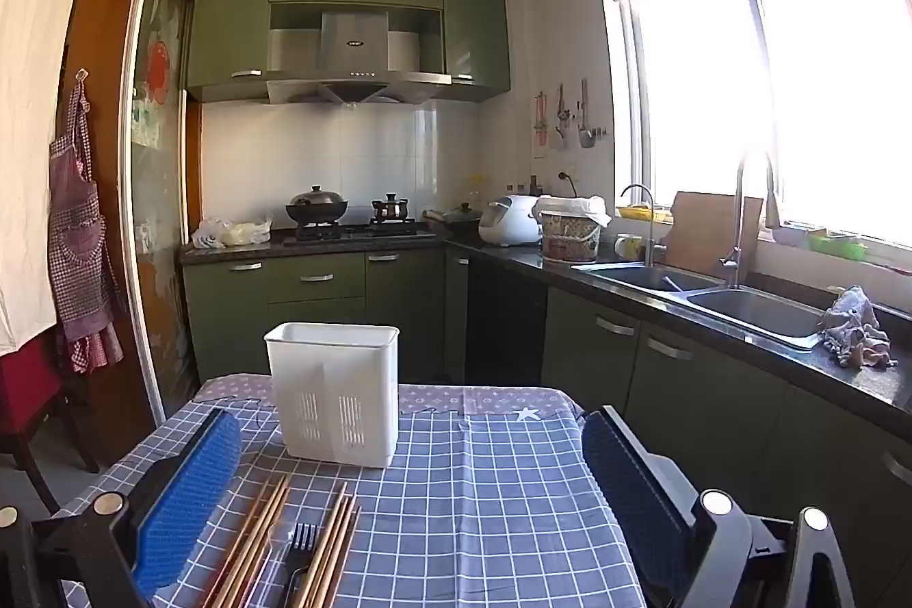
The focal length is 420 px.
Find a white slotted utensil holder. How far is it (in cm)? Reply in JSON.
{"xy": [335, 391], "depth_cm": 44.7}
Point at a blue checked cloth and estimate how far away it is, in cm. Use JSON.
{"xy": [479, 566], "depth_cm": 31.6}
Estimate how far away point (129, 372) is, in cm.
128.4
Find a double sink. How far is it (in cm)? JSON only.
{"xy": [718, 292], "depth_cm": 91.2}
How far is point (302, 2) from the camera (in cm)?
174.3
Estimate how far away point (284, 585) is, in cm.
28.9
